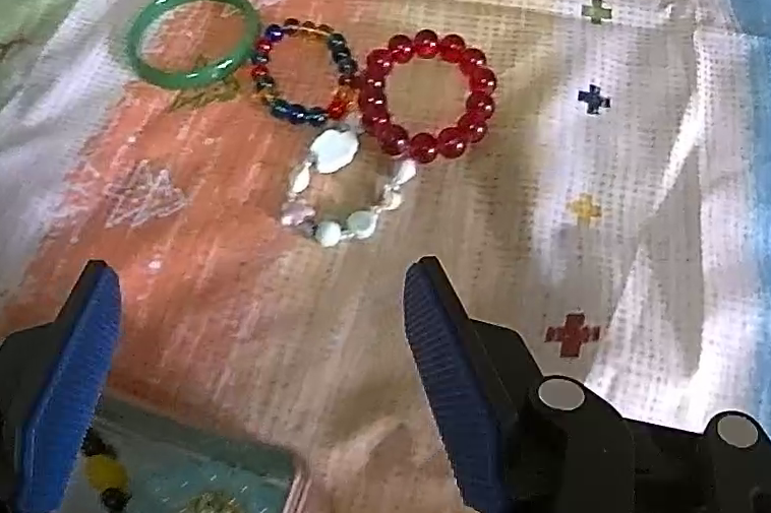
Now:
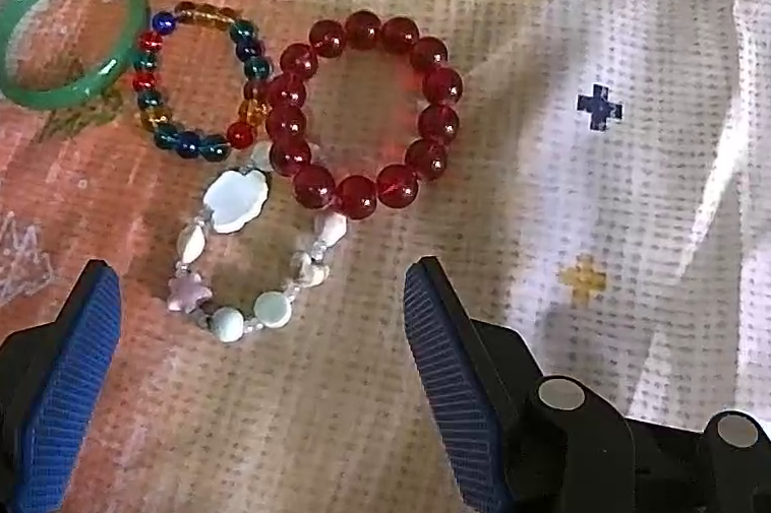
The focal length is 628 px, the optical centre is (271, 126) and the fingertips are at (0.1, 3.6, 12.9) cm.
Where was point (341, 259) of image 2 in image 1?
[411, 192]
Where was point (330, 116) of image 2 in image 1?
[402, 96]
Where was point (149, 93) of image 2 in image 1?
[264, 79]
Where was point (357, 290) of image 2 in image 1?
[422, 213]
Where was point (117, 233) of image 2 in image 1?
[238, 173]
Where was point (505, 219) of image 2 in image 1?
[528, 167]
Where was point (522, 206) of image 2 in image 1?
[540, 159]
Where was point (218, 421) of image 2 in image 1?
[318, 303]
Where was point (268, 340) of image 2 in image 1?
[356, 246]
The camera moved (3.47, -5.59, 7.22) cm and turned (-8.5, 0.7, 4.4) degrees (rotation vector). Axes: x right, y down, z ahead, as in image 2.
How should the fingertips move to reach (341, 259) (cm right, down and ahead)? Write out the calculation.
In image 1: (411, 192)
Lens distortion: small
Without the rotation = (411, 192) rotated by (8.5, -0.7, -4.4) degrees = (404, 88)
Disparity in y = 88 - 259 = -171 px
Pixels from centre = 88 - 126 = -38 px
Depth = (focal length · move down - pixels from centre · move ahead) / disparity = (628 · (-5.59) - (-38) · 7.22) / (-171) = (-3510.52 - (-274.36)) / (-171) = -3236.16 / (-171) = 18.9 cm
Right of the camera = (x - centre x) · depth / focal length = (341 - 271) · 18.9 / 628 = 2.1 cm
Down from the camera = (y - centre y) · depth / focal length = (259 - 126) · 18.9 / 628 = 4.0 cm
Offset = (right, down, depth) - fingertips = (2.1, 4.0, 18.9) - (0.1, 3.6, 12.9) = (2.0, 0.4, 6.0) cm
Between the fingers? no
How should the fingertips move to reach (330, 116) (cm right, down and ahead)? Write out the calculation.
In image 1: (402, 96)
Lens distortion: small
Without the rotation = (402, 96) rotated by (8.5, -0.7, -4.4) degrees = (390, -8)
Disparity in y = -8 - 116 = -124 px
Pixels from centre = -8 - 126 = -134 px
Depth = (focal length · move down - pixels from centre · move ahead) / disparity = (628 · (-5.59) - (-134) · 7.22) / (-124) = (-3510.52 - (-967.48)) / (-124) = -2543.04 / (-124) = 20.5 cm
Right of the camera = (x - centre x) · depth / focal length = (330 - 271) · 20.5 / 628 = 1.9 cm
Down from the camera = (y - centre y) · depth / focal length = (116 - 126) · 20.5 / 628 = -0.3 cm
Offset = (right, down, depth) - fingertips = (1.9, -0.3, 20.5) - (0.1, 3.6, 12.9) = (1.8, -3.9, 7.6) cm
Between the fingers? no
